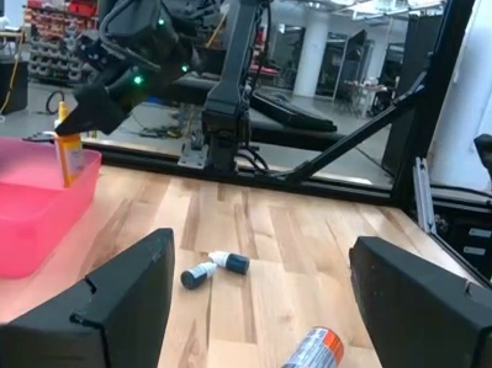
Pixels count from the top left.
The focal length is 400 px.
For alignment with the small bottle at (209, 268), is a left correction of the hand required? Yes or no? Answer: yes
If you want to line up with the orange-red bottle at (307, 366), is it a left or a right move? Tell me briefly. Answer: Should be right.
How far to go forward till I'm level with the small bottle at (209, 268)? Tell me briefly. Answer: The small bottle at (209, 268) is 280 millimeters ahead.
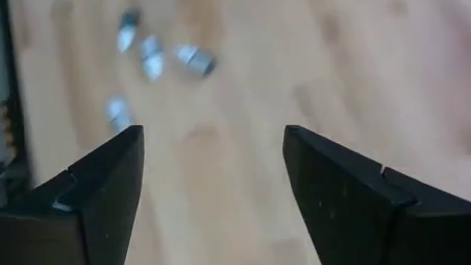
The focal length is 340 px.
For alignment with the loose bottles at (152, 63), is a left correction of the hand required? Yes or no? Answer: yes
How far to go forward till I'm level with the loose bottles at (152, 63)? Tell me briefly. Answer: The loose bottles at (152, 63) is 285 millimeters ahead.
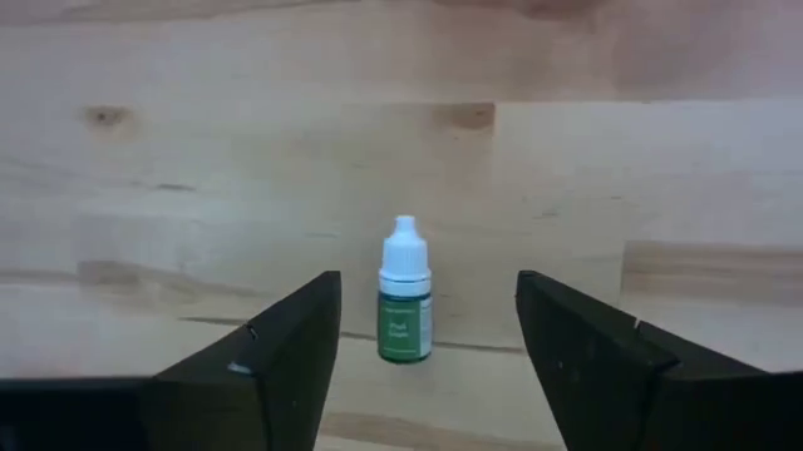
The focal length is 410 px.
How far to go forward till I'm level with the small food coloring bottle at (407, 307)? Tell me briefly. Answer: The small food coloring bottle at (407, 307) is 19 millimeters ahead.
